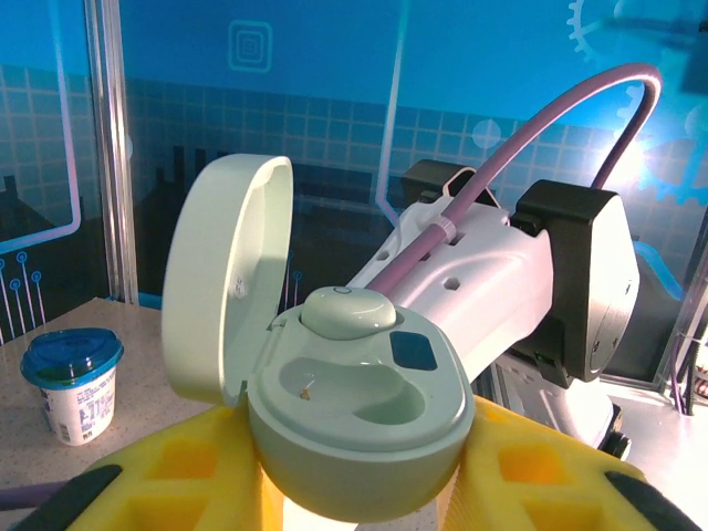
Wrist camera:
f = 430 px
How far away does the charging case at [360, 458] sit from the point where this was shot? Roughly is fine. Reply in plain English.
Measured from the camera, the charging case at [360, 458] is 7cm away.

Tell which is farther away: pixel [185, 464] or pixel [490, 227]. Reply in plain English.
Depth comparison of pixel [185, 464] and pixel [490, 227]: the farther is pixel [490, 227].

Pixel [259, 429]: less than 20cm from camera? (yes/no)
yes

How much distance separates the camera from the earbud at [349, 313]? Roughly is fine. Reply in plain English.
Along the camera's viewing axis, the earbud at [349, 313] is 9cm out.

